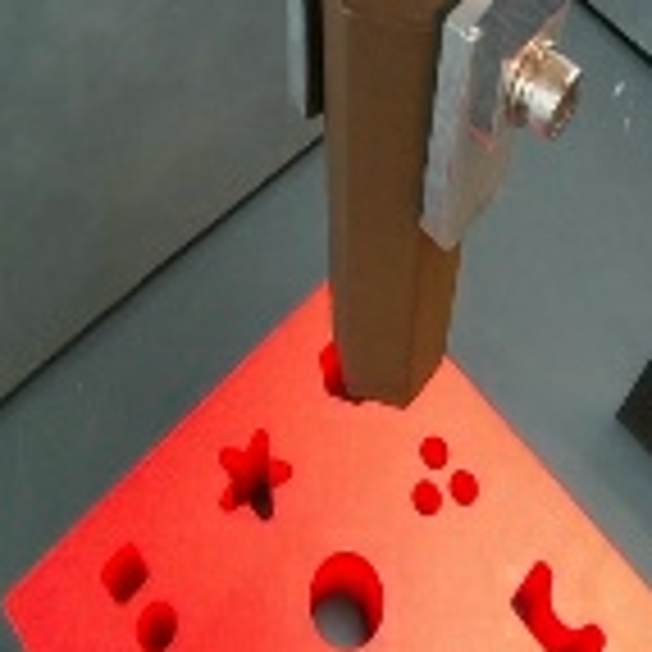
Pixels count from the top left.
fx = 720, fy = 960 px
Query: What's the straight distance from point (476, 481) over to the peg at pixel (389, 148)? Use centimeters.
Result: approximately 24.9 cm
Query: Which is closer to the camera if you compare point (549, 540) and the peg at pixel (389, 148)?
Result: the peg at pixel (389, 148)
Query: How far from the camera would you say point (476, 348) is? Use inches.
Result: approximately 17.9 in
